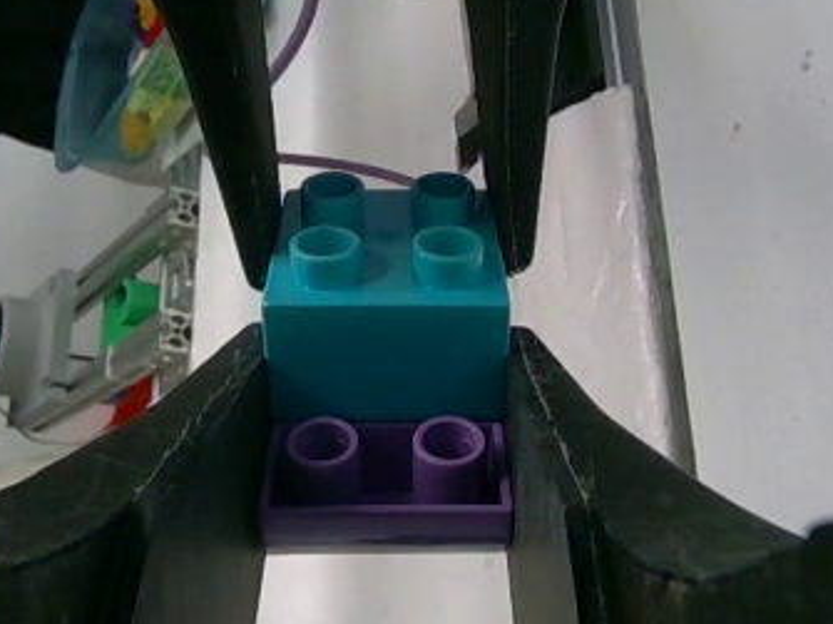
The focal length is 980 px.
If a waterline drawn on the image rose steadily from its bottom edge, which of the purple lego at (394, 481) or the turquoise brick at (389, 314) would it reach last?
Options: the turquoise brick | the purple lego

the turquoise brick

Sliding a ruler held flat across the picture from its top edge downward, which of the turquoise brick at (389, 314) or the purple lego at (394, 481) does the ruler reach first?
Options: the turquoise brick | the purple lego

the turquoise brick

